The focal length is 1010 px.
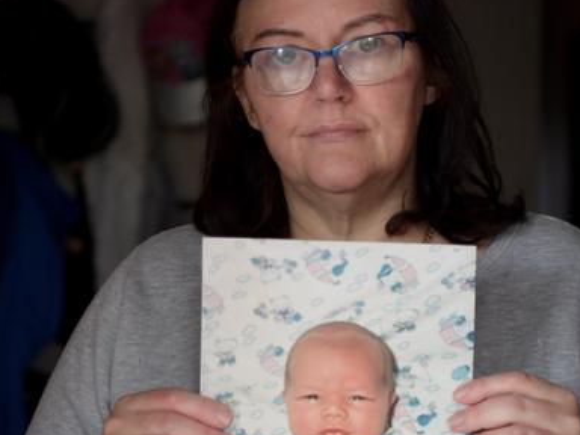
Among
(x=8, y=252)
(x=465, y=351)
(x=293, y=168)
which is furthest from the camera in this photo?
(x=8, y=252)

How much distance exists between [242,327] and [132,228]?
191 centimetres

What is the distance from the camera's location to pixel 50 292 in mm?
2568

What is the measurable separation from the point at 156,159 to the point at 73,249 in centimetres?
36

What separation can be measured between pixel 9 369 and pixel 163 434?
1688 millimetres

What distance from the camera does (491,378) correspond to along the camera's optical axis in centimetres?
89

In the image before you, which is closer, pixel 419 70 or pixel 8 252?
pixel 419 70

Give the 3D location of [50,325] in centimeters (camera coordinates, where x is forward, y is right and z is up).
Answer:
(257, -61, -27)

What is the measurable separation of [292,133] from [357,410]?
330 millimetres

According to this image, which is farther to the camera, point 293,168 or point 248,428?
point 293,168

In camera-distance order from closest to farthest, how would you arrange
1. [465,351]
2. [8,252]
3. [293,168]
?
[465,351], [293,168], [8,252]

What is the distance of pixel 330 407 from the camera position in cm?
89

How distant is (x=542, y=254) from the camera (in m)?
1.14

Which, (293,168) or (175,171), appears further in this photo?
(175,171)

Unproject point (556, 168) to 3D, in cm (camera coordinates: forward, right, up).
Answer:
(807, 211, 39)

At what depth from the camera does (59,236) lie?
2.74 meters

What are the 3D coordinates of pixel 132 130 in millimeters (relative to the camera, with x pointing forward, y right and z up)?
(2795, -437, 240)

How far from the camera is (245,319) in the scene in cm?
92

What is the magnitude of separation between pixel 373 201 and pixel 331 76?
0.17m

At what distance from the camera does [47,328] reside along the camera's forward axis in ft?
8.42

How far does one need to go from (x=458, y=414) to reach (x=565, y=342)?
243 mm

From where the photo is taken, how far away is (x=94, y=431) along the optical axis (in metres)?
1.17

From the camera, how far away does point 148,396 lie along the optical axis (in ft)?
3.20
